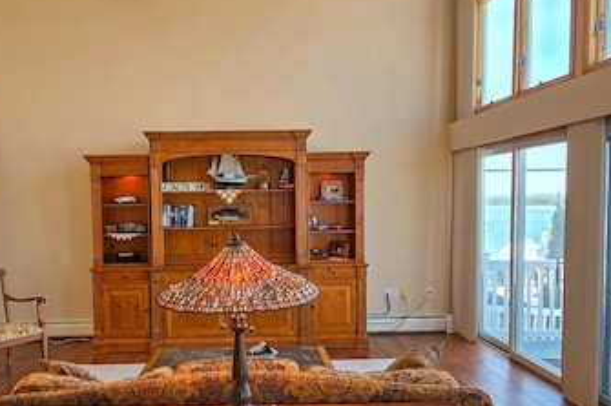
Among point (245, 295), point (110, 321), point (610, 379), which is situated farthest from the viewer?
point (110, 321)

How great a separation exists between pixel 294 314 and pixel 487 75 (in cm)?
312

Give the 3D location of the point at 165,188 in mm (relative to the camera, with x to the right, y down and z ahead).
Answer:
(-1445, -144, 5209)

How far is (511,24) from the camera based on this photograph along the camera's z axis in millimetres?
5285

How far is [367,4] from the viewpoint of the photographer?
601cm

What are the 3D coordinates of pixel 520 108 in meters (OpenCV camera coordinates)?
(1.76, -0.78, 4.76)

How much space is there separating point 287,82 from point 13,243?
3.49 metres

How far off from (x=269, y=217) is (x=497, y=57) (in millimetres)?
2752

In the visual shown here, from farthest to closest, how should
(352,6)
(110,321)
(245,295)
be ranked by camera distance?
(352,6) > (110,321) > (245,295)

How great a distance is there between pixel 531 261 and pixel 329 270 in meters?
1.82

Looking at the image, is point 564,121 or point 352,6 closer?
point 564,121

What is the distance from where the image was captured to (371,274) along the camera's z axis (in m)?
6.03

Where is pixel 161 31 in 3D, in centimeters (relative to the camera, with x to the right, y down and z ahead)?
(-159, -186, 566)

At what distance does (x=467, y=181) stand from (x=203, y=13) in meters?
3.35

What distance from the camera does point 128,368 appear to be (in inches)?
176

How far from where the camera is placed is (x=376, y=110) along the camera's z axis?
6.04 meters

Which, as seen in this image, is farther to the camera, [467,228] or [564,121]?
[467,228]

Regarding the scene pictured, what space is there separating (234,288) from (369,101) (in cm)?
476

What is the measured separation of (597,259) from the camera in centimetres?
392

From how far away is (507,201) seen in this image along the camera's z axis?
17.5 feet

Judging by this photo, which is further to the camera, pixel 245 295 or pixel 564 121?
pixel 564 121

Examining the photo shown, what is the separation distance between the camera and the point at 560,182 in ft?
15.2

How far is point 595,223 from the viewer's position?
12.9ft
